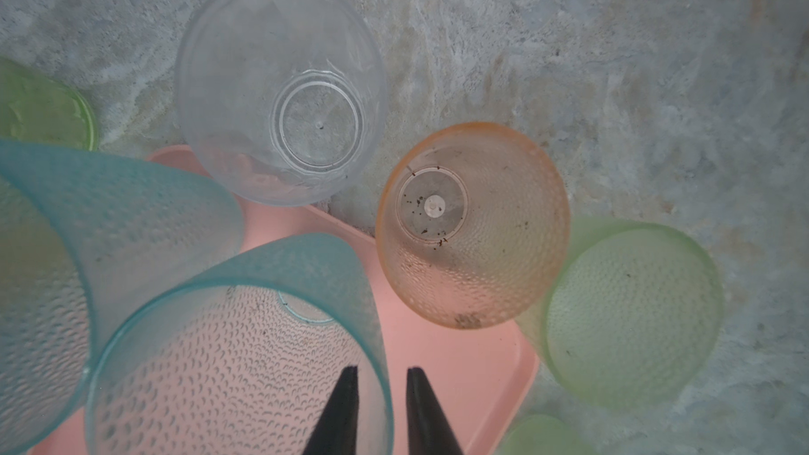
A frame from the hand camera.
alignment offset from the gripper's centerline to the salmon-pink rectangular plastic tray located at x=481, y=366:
68 mm to the right, then 90 mm down
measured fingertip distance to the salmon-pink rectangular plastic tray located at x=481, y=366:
136 mm
